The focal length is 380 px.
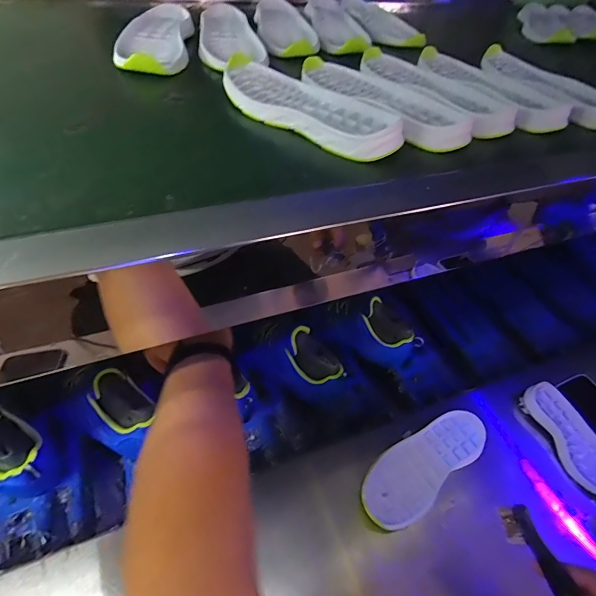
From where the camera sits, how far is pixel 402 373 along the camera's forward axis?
2.137 ft

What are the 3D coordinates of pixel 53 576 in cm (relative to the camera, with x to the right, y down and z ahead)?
(-25.5, 29.1, 40.6)

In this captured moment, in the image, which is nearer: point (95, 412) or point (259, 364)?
point (95, 412)

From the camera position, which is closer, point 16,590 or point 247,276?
point 16,590

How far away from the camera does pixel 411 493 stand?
1.554ft

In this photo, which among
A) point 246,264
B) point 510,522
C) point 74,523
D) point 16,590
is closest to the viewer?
point 510,522

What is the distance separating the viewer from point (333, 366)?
554 mm

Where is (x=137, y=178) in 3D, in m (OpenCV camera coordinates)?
(-0.127, -0.094, 0.309)

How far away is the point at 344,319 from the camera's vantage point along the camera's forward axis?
65.1 cm

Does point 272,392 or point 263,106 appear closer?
point 263,106

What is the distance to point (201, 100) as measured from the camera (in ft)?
1.38

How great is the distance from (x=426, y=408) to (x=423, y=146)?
1.380 feet

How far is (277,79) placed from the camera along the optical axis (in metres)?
0.46

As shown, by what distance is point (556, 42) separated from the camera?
0.73 m

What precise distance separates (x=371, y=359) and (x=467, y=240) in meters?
0.51

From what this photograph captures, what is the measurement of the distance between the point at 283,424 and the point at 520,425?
360 millimetres

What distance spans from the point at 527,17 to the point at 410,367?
844 millimetres

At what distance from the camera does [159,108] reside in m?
0.42

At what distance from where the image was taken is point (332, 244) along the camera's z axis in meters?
0.65

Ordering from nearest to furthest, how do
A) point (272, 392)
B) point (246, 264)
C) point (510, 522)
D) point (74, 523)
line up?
point (510, 522), point (74, 523), point (272, 392), point (246, 264)

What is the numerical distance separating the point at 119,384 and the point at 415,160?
0.45 metres

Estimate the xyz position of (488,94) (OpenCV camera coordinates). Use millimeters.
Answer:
(228, -243, 457)

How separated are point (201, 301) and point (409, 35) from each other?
64.4 centimetres
